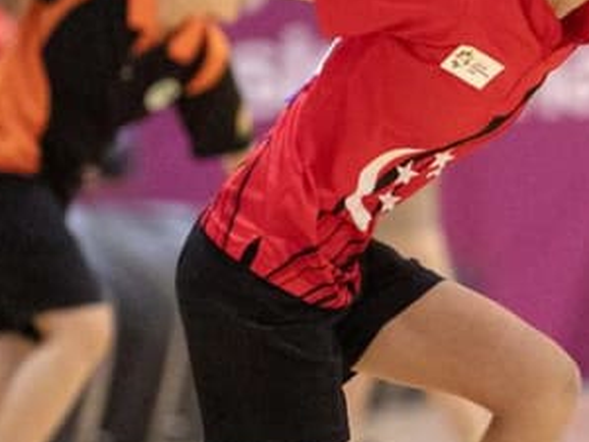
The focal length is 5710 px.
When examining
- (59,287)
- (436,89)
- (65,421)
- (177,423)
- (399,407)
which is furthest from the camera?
(399,407)

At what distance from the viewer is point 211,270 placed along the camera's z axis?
27.6 ft

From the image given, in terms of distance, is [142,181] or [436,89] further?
[142,181]

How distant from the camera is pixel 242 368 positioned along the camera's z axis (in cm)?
833

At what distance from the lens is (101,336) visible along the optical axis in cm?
1318

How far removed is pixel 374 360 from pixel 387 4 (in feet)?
2.95

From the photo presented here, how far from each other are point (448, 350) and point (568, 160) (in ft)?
68.8

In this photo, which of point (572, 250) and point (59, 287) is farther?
point (572, 250)

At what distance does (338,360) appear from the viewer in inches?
337

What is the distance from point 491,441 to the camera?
29.4 ft

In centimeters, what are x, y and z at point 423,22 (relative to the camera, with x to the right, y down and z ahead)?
(18, -28, 811)

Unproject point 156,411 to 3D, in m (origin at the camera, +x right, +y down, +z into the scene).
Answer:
(-0.50, 0.69, 20.71)

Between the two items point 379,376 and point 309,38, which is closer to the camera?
point 379,376

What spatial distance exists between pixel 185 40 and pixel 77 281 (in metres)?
0.64

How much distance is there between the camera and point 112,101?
13033mm

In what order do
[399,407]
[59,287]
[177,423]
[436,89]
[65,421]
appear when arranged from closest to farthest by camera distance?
[436,89]
[59,287]
[65,421]
[177,423]
[399,407]

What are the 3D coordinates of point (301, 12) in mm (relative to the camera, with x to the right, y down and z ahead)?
(36, -1086, 29824)

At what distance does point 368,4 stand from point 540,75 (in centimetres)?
51

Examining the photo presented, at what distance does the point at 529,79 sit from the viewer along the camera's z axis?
27.5 ft

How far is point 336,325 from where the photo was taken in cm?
870

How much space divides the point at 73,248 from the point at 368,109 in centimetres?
484

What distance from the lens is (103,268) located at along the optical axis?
19792 millimetres

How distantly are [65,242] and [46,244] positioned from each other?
115 mm
